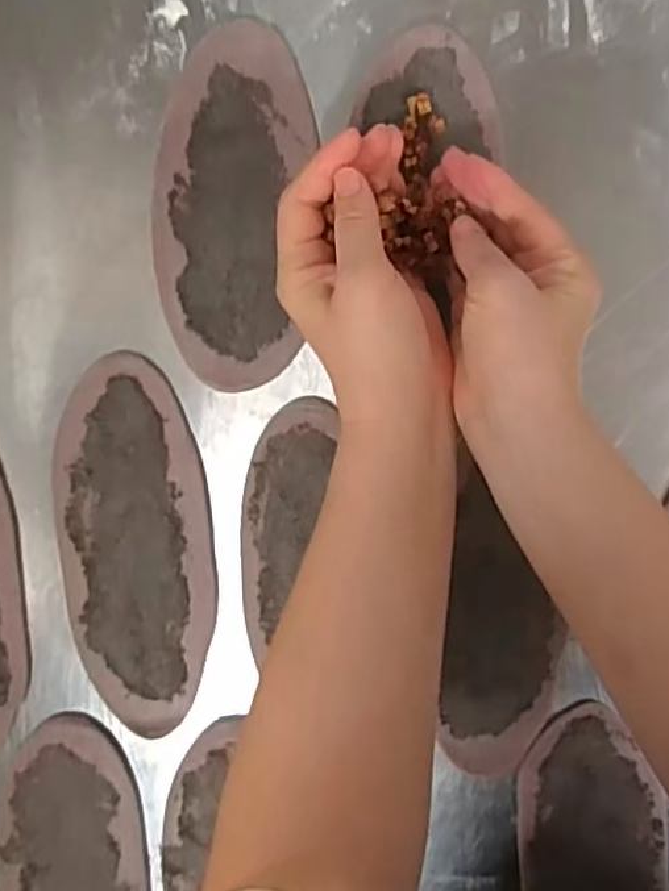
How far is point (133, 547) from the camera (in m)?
0.432
